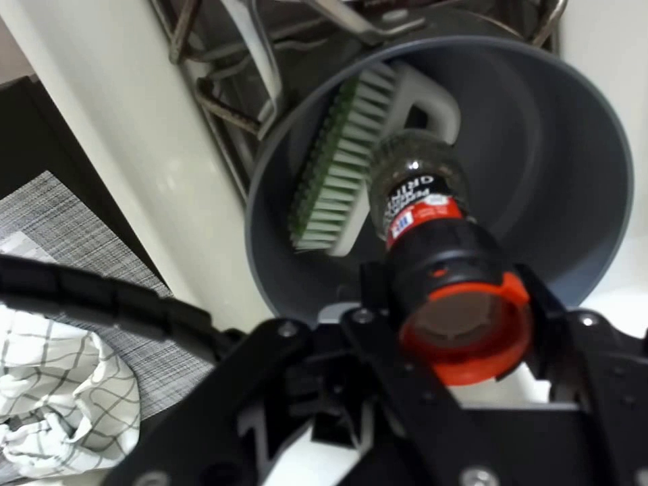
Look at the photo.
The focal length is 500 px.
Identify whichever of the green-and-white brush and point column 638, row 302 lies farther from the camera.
point column 638, row 302
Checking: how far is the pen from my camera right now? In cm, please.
The camera can't see the pen from here.
